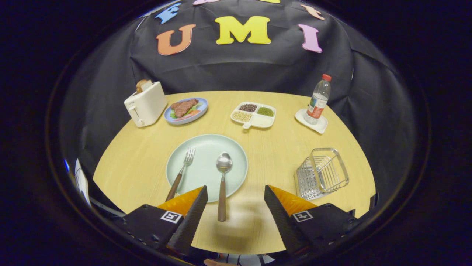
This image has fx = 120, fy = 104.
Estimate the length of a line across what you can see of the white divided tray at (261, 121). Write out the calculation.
Physical size ≈ 16.2 cm
Opposite edges: (232, 112), (274, 120)
Size in the image = √((274 - 232)² + (120 - 112)²) = 43 px
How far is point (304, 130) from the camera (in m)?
0.380
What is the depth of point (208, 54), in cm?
58.0
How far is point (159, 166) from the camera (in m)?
0.276
